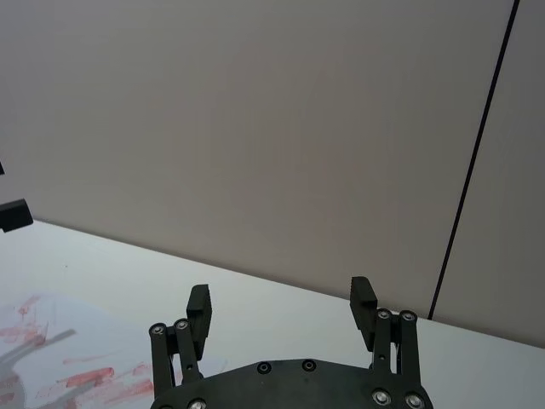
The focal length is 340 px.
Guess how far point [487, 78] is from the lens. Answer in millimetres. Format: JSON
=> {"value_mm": 309}
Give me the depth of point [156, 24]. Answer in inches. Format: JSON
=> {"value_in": 16}
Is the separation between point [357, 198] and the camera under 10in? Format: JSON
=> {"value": false}
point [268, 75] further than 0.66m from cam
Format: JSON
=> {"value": false}
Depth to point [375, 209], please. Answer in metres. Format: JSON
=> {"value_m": 0.40}
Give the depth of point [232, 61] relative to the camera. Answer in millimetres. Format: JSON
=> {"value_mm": 392}
